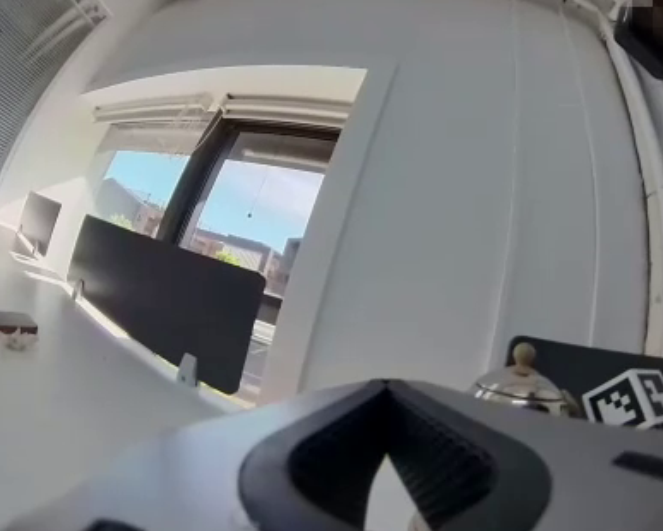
What distance is the point at x=518, y=286 from the camera at, in centimeters? Round it. Reply in plain English. Answer: 55 centimetres from the camera.
What distance is the point at x=382, y=285 from the camera at, in centimeters? Round it. Reply in plain English. Answer: 63 centimetres from the camera.
What distance is the point at x=274, y=149 from the camera at, in centimeters? Round it. Reply in plain English. Answer: 111 centimetres from the camera.
What distance is the point at x=155, y=168 from the camera at, in centimeters? Round it. Reply in plain English. Answer: 125 centimetres from the camera.
What distance is the point at x=626, y=324 from the camera at, in centimeters? Round it. Reply in plain English. Answer: 44 centimetres from the camera.
What distance is the point at x=197, y=86 from the camera at, in centimeters? Round it. Reply in plain English. Answer: 108 centimetres from the camera.
Say whether the point at x=288, y=172 is located less than 67 centimetres from the camera that shot this. Answer: no
Measure how far the point at x=155, y=168 and the point at x=382, y=285 are from each other. Measure in centimeters. Round it. Reply in plain English. Answer: ~135 centimetres
